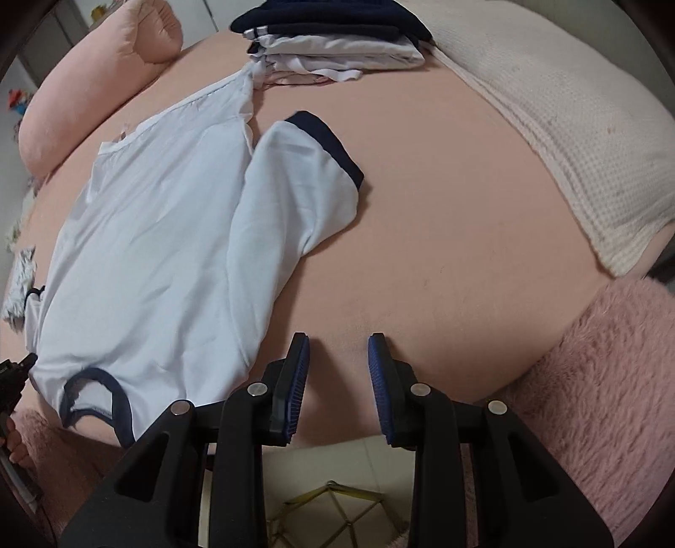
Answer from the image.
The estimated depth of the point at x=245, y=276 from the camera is 13.0 cm.
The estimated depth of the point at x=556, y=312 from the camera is 10.7 cm.
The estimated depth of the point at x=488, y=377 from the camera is 10.5 cm.
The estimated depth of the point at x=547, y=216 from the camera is 13.0 cm.
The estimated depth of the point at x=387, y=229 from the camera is 14.3 cm.
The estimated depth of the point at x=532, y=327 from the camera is 10.9 cm.
